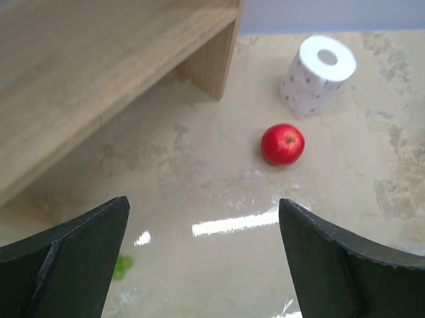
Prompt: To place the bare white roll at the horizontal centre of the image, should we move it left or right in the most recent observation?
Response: Left

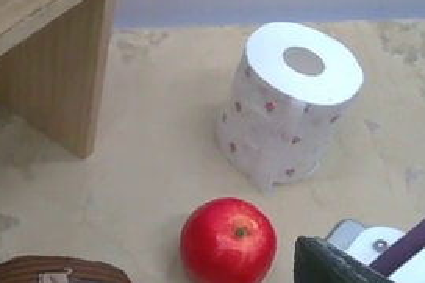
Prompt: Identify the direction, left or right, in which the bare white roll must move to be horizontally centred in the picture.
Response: Left

